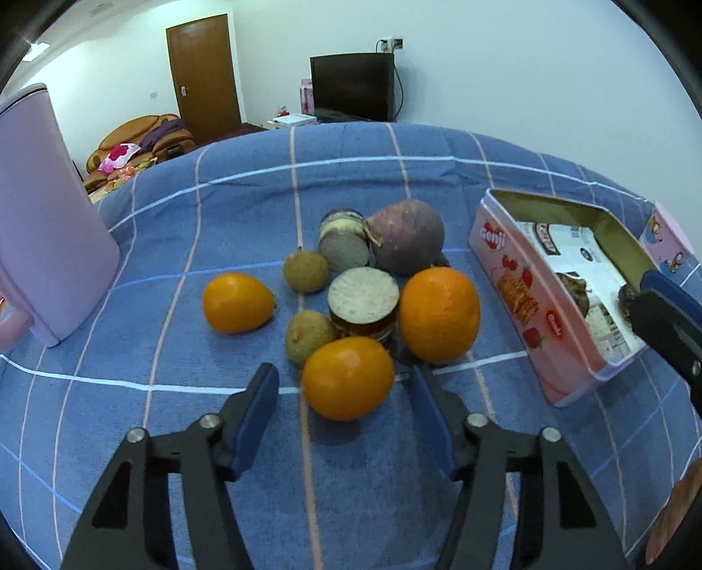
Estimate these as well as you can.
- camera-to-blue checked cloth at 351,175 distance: 20 cm
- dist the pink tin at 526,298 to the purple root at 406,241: 8 cm
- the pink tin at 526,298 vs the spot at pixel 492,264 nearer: the pink tin at 526,298
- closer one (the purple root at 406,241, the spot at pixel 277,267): the purple root at 406,241
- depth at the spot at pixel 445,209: 20 cm
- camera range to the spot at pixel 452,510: 8 cm
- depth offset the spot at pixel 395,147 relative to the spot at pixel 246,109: -280 cm
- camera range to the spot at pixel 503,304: 16 cm
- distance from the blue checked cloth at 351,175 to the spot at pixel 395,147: 5 cm
